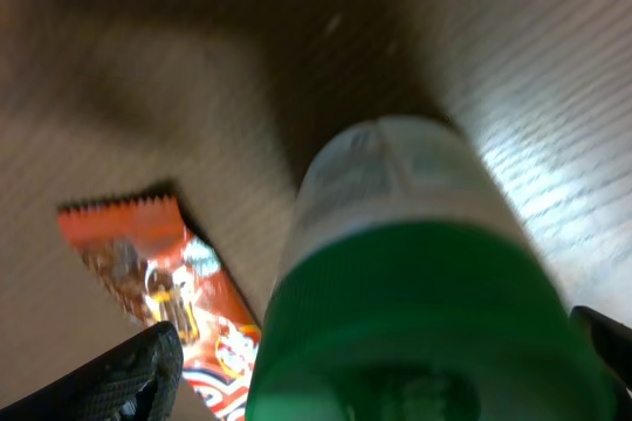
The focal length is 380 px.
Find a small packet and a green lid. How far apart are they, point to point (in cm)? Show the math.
Small packet: at (151, 261), depth ≈ 14.2 cm
Green lid: at (419, 332), depth ≈ 5.6 cm
Offset in the image plane ≈ 8.9 cm
Depth offset = 14.2 - 5.6 = 8.6 cm
Total distance = √(offset in the image plane² + depth offset²) = √(8.9² + 8.6²) = 12.4 cm
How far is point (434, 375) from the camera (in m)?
0.060
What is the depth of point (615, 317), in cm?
17.6
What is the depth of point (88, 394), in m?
0.061
